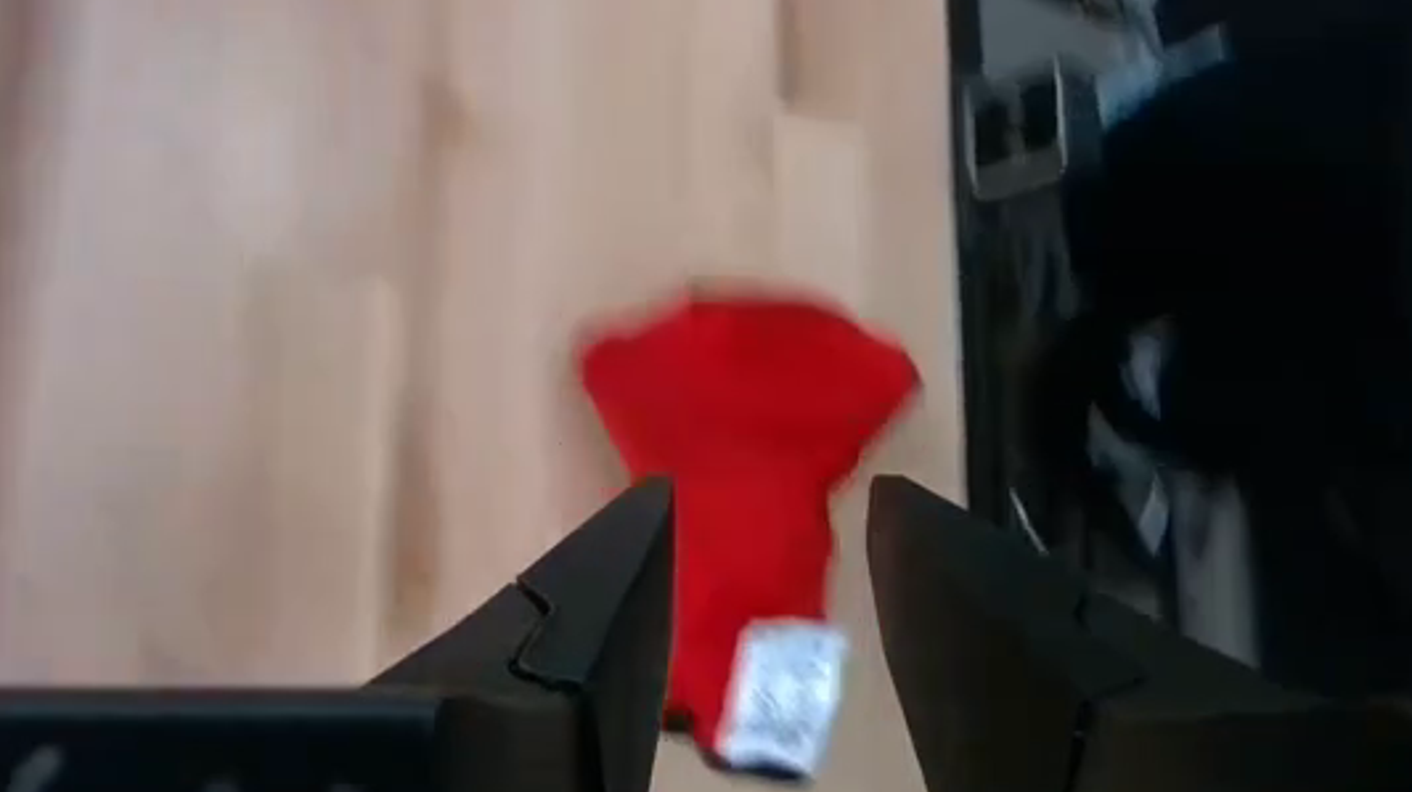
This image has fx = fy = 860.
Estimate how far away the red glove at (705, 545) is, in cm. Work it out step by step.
Real size ≈ 12.4 cm
Edges: (665, 710), (768, 296)
Apparent size = √((768 - 665)² + (710 - 296)²) = 427 px
Depth = focal length · real size / apparent size = 860 · 12.4 / 427 = 25.0 cm
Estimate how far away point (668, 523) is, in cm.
9.4
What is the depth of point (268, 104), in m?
0.24
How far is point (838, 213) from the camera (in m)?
0.35
